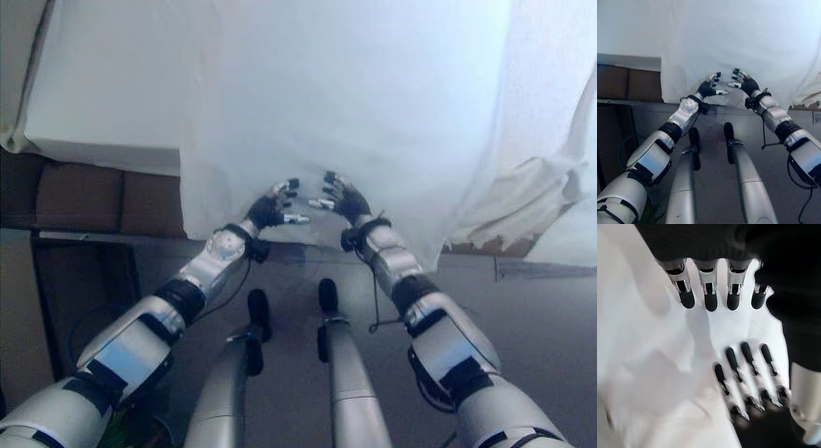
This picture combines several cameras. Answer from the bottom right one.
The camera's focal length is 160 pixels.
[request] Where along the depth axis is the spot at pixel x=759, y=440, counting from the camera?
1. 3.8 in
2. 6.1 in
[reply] 2.
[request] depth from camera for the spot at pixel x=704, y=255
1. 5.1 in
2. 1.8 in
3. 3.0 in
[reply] 3.
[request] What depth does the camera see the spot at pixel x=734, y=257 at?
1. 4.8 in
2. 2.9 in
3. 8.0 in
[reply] 2.
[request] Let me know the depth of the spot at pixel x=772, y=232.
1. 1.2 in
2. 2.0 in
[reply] 2.
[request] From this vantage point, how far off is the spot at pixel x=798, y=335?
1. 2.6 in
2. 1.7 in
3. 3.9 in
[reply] 1.
